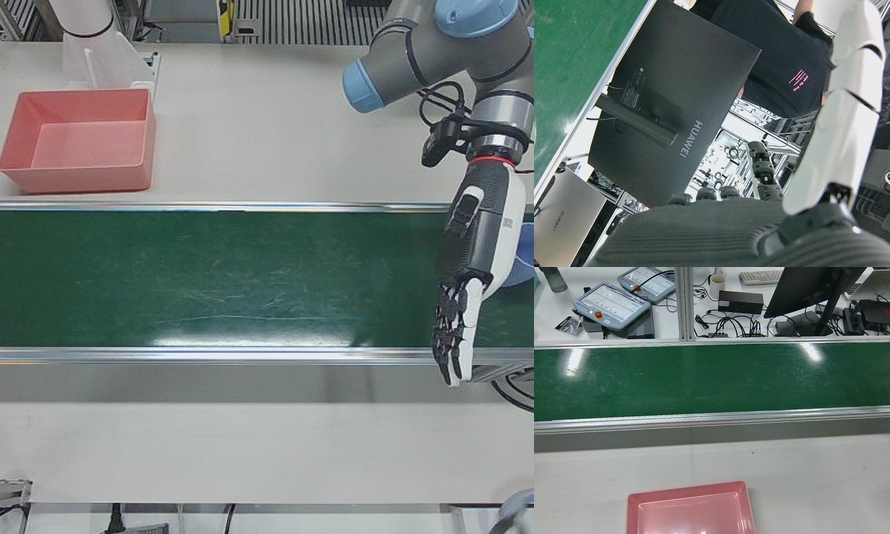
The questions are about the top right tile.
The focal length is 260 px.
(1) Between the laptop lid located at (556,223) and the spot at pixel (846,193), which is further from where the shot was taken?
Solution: the laptop lid located at (556,223)
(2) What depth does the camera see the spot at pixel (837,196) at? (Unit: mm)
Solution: about 69 millimeters
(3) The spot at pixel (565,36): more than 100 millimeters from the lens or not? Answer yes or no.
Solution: yes
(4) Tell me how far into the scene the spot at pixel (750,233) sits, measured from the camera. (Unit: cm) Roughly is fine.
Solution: about 8 centimeters
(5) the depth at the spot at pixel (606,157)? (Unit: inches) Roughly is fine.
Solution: about 30 inches
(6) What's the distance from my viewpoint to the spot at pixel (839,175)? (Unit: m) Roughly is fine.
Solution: about 0.07 meters
